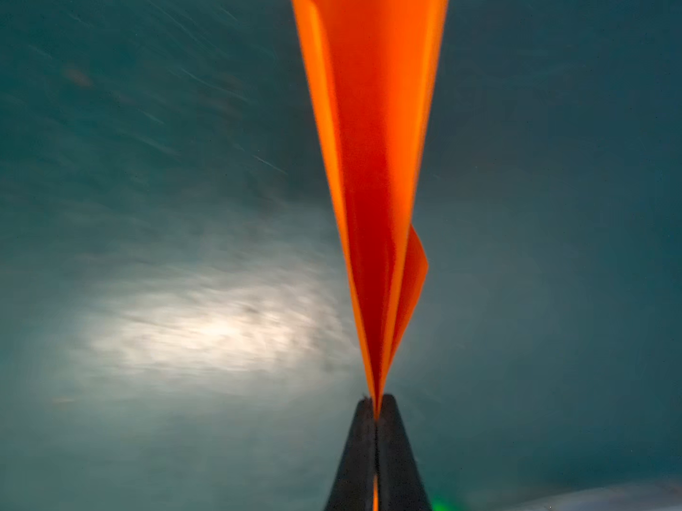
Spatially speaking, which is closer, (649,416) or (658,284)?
(658,284)

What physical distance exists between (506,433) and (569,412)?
0.052m

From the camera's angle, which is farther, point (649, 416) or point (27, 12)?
point (649, 416)

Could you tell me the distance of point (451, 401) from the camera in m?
0.223

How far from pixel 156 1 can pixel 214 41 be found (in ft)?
0.095

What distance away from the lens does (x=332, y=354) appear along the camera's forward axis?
0.672 feet

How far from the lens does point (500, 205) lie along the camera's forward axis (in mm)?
192

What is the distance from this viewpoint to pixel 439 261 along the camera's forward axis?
19.7 cm

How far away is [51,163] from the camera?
16.6 cm

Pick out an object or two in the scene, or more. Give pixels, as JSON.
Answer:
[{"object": "wings", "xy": [372, 116]}]

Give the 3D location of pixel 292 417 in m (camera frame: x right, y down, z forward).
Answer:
(-0.030, 0.095, 0.213)

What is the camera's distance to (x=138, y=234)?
0.177m

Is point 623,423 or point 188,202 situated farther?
point 623,423

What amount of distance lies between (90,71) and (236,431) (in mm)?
199

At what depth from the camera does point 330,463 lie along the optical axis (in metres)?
0.224

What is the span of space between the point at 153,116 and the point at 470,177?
17.4 cm

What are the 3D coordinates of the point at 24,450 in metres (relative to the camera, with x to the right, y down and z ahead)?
(-0.175, 0.101, 0.201)

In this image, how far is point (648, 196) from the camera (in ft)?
0.658
